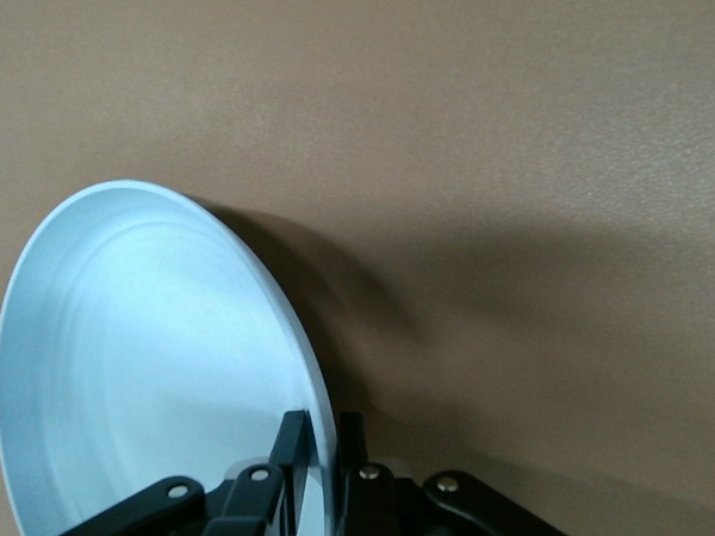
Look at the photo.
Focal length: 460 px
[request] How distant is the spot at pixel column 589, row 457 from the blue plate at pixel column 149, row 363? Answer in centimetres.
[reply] 17.0
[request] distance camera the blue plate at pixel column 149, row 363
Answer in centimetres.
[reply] 19.6
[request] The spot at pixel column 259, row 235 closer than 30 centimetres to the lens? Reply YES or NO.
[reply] YES
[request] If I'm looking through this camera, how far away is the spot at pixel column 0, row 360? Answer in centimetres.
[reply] 20.0
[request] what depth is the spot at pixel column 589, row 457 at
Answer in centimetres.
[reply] 13.6
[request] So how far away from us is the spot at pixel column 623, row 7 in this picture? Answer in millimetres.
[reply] 126
